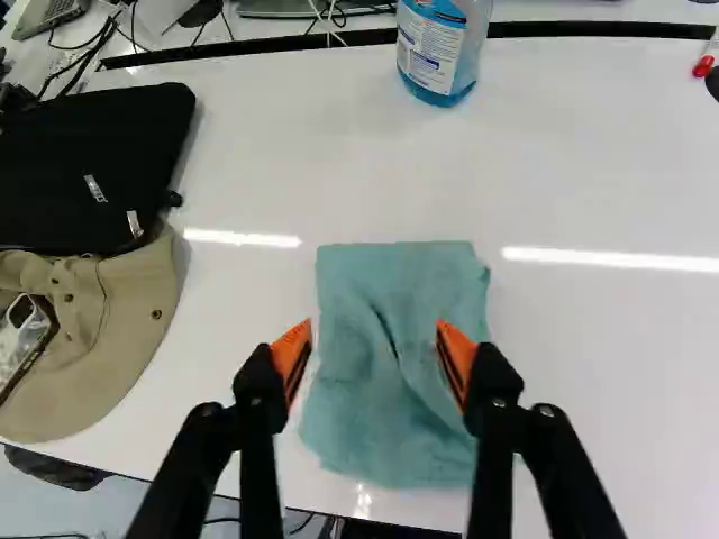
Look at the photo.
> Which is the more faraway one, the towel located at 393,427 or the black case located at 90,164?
black case
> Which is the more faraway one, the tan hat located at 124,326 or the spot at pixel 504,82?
spot at pixel 504,82
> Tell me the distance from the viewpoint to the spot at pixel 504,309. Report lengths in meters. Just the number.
0.270
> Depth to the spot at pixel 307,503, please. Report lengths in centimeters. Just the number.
23.4
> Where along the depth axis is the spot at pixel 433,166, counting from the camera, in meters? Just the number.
0.329
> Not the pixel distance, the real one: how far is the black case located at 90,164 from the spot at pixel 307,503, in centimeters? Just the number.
46.3
